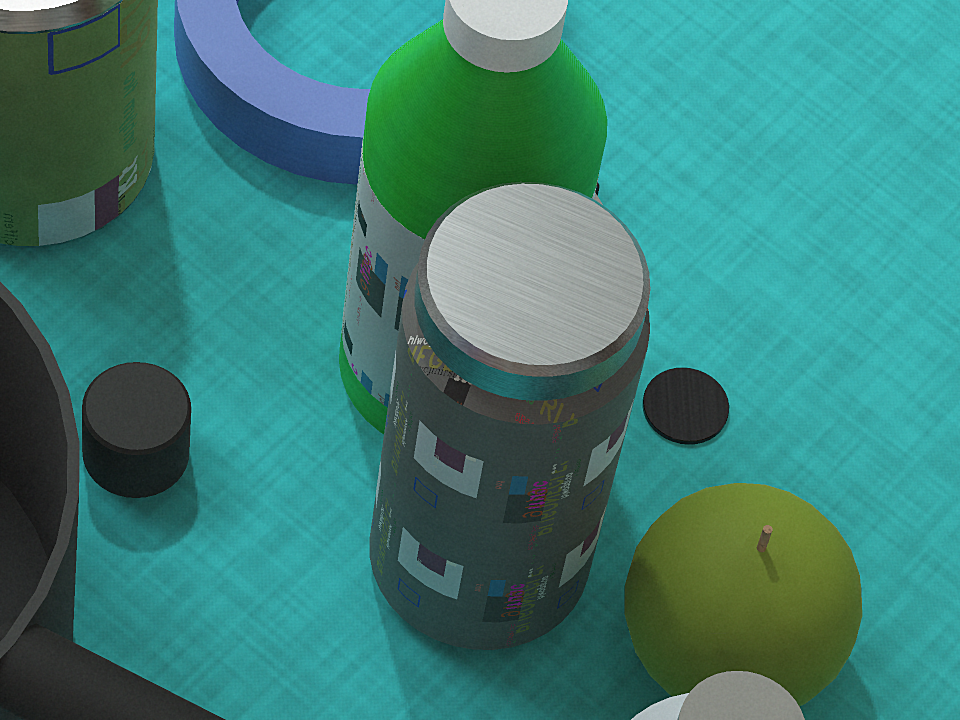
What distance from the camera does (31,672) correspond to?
0.792 metres

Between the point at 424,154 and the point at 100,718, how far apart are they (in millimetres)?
167

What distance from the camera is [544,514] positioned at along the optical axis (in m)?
0.847

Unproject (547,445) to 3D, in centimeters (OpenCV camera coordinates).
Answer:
(1.7, 2.1, 81.7)

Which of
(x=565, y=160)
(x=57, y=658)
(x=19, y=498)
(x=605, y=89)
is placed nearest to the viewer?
(x=57, y=658)

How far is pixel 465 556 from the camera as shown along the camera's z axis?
866 mm

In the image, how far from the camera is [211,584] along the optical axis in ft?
3.009

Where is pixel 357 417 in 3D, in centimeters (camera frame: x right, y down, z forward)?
(-3.5, 1.6, 95.1)

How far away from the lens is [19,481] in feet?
2.986

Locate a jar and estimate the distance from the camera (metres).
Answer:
(507,412), 0.806 metres

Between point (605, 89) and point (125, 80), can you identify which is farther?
point (605, 89)

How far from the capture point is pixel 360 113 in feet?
3.209

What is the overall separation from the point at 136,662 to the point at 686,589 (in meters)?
0.152

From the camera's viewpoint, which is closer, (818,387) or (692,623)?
(692,623)

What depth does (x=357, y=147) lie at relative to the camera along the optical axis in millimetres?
978

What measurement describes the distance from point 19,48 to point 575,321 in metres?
0.184

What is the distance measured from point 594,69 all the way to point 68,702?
32.2 cm

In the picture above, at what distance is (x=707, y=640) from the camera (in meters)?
0.868
